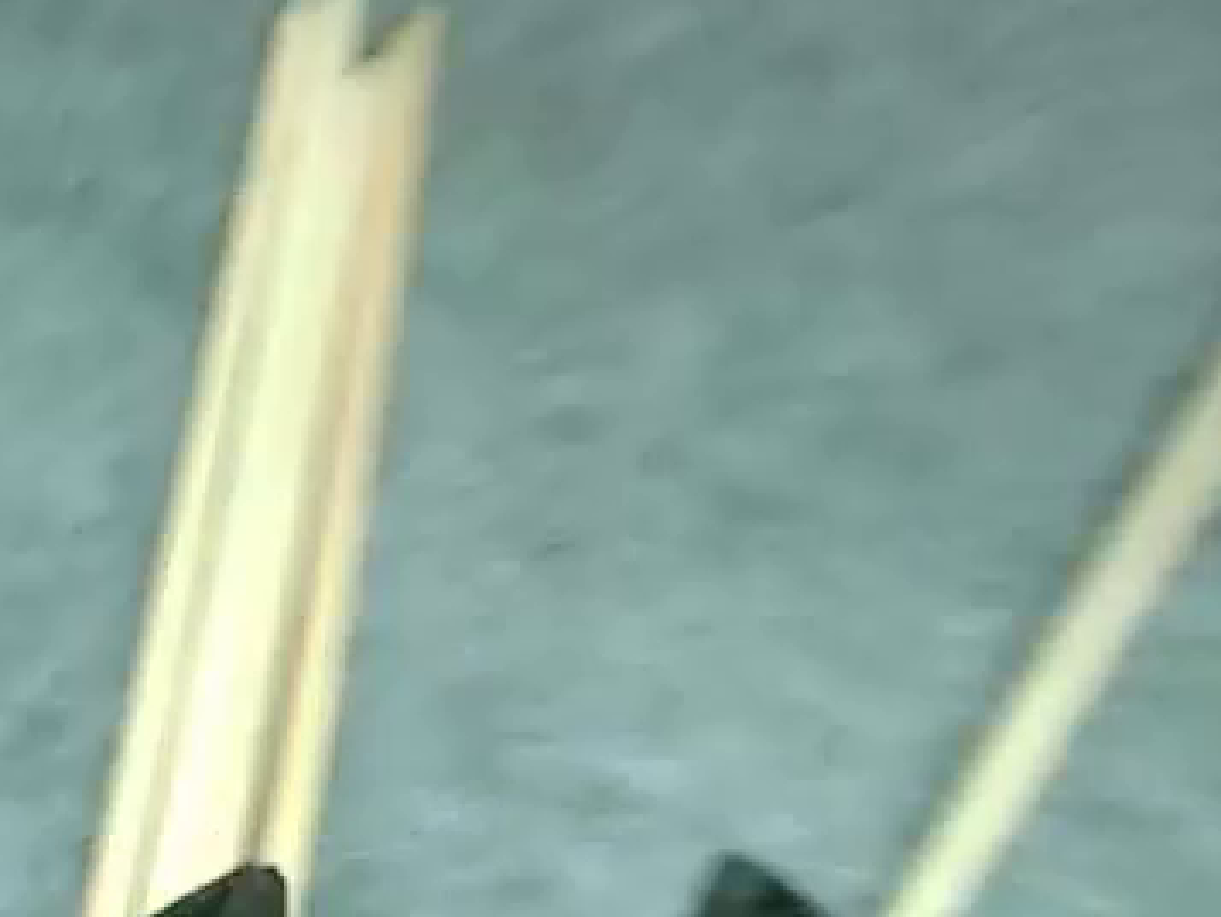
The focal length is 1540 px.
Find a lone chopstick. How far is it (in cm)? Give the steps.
Pixel: (1178, 480)
Edges: (1146, 466), (1216, 509)
Apparent size = √((1216 - 1146)² + (509 - 466)²) = 82 px
Physical size ≈ 1.2 cm
Distance = focal length × physical size / apparent size = 1540 × 1.2 / 82 = 22.5 cm
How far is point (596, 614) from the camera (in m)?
0.21
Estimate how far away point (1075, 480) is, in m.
0.22
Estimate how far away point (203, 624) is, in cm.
20.6
